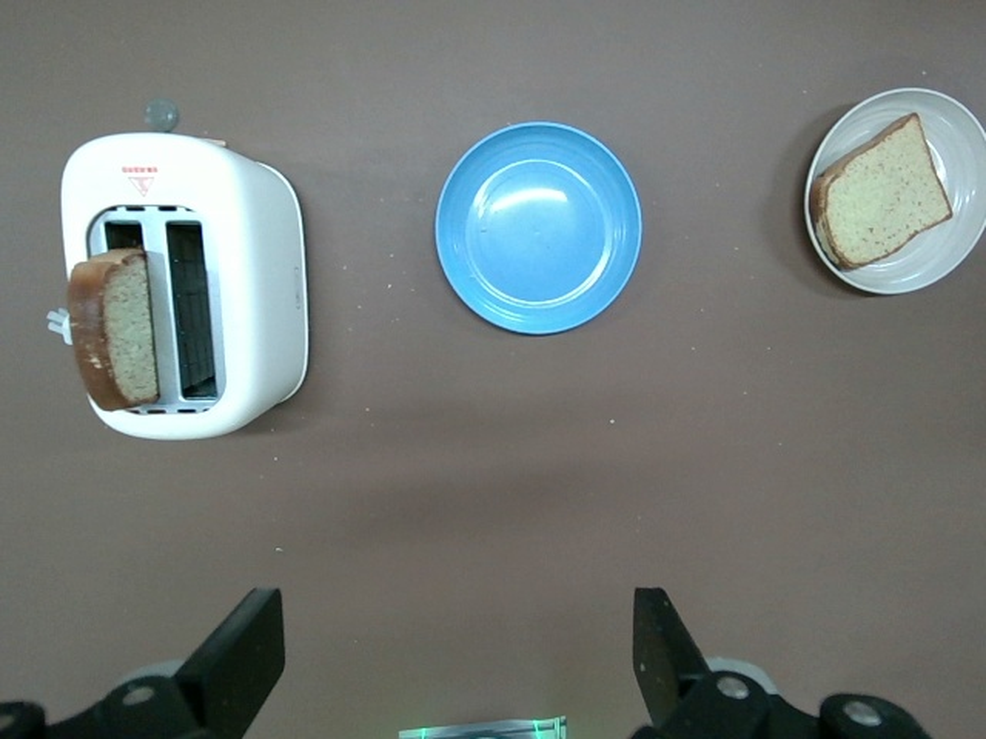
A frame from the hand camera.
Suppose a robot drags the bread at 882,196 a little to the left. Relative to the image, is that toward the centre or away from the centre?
toward the centre
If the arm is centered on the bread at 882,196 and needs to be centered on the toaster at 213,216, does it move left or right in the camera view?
left
